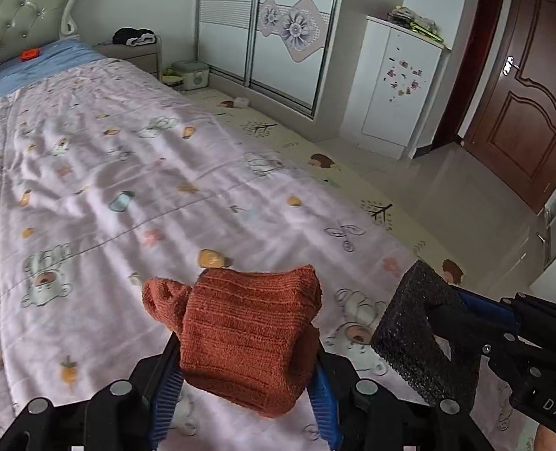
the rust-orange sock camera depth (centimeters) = 9
